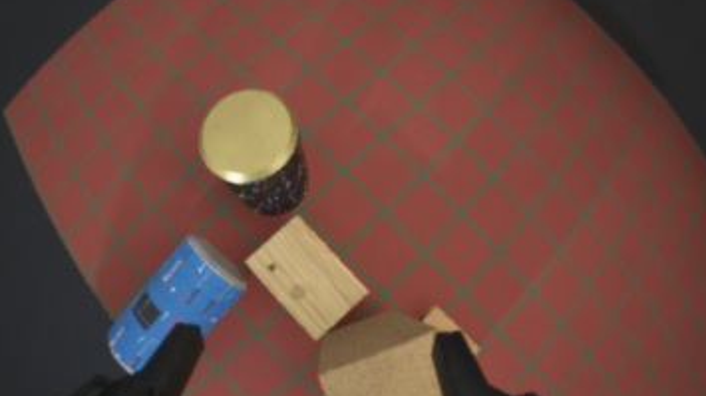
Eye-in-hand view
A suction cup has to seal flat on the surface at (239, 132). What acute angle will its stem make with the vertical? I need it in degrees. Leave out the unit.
0
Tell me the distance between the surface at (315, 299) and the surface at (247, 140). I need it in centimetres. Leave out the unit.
12.6
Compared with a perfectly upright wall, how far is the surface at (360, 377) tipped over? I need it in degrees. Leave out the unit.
90
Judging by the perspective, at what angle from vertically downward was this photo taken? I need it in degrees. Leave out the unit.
14
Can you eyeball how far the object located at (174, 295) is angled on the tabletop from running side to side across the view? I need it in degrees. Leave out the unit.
49
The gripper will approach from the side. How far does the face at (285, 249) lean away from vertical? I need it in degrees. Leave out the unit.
90
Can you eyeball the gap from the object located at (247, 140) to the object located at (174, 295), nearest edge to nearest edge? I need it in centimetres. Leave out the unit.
4.8
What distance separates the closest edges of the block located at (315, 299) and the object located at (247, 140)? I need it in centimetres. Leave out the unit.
1.6
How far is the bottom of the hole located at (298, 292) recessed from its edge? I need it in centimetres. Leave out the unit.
0.6
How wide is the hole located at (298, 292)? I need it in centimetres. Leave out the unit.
1.1
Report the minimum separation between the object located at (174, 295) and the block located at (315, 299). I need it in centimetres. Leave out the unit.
1.5
